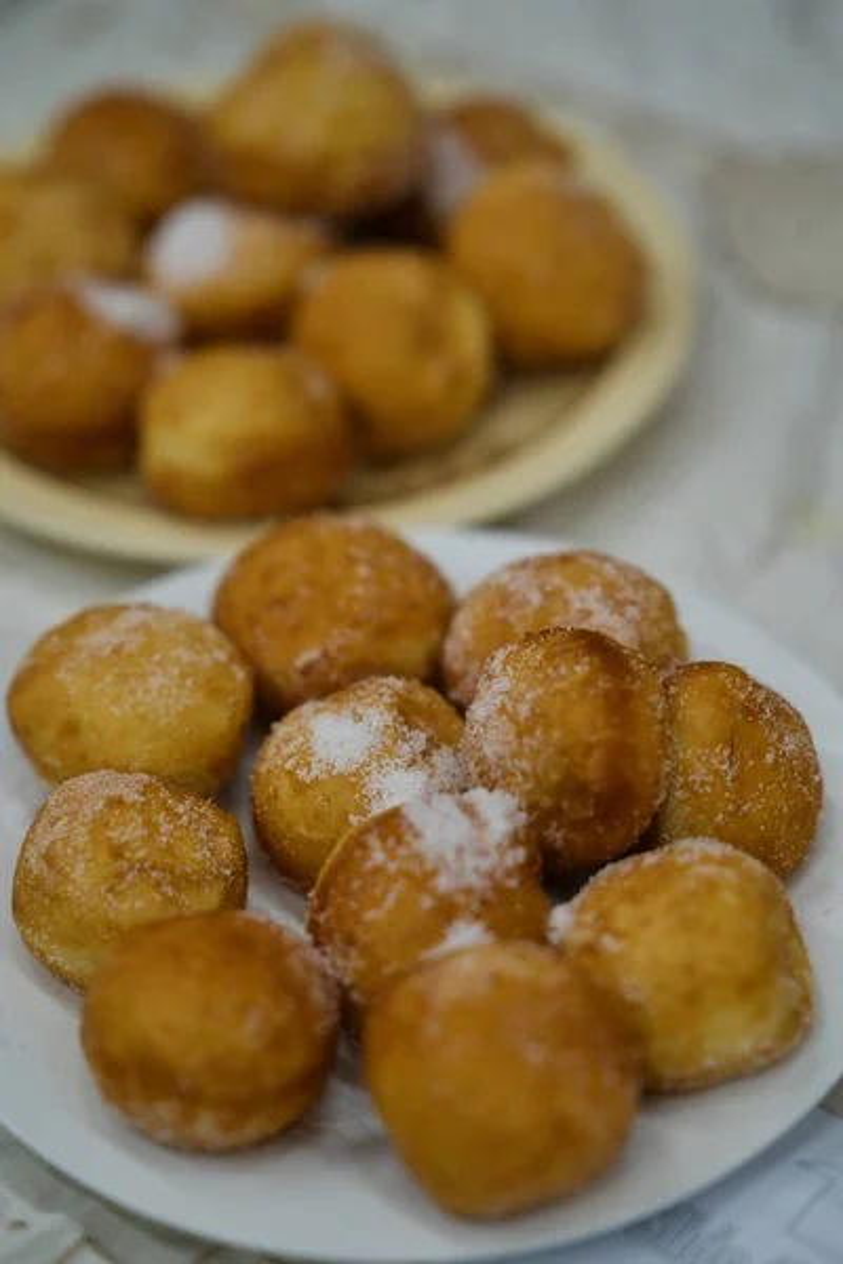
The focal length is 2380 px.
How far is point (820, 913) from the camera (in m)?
0.506
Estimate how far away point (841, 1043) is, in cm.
47.3
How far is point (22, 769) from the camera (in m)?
0.556
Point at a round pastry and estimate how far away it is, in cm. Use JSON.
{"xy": [500, 1077], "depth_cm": 43.3}
